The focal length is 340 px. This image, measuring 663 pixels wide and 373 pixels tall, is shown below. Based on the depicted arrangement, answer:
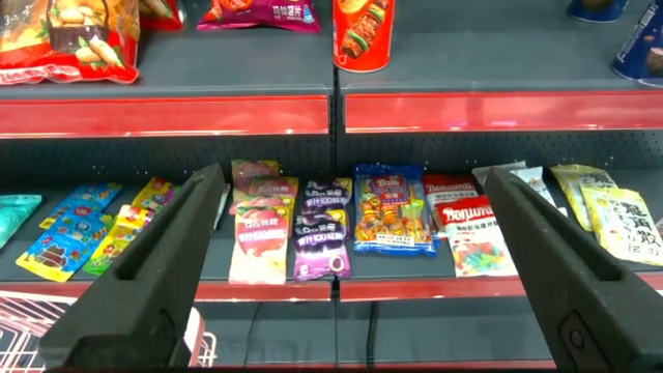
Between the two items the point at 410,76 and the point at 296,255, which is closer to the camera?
the point at 410,76

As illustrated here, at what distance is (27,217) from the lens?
0.75 metres

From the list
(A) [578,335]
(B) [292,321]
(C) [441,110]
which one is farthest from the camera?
(B) [292,321]

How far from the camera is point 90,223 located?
2.353 feet

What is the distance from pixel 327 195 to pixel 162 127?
17.73 inches

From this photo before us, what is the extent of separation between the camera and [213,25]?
0.46 m

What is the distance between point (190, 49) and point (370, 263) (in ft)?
1.55

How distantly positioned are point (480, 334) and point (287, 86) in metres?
0.94

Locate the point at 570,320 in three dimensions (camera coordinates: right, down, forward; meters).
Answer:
(0.058, 0.031, 0.083)

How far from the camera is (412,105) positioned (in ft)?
1.12

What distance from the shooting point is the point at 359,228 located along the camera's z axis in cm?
68.3

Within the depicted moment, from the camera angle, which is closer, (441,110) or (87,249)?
(441,110)

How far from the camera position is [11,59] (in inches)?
13.79

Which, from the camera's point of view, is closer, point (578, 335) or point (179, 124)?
point (578, 335)

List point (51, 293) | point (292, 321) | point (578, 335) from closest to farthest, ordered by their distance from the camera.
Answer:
point (578, 335)
point (51, 293)
point (292, 321)

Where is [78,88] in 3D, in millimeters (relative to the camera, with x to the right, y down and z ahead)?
(-276, -114, 351)

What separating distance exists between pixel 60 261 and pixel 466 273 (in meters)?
0.80

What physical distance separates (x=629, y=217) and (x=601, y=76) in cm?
53.8

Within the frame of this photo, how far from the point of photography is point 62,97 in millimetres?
345

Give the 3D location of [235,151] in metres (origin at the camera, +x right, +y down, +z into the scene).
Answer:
(-0.235, -0.100, 0.777)

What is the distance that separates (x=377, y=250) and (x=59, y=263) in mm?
635

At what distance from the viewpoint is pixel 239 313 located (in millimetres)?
987

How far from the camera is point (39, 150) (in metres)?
0.76
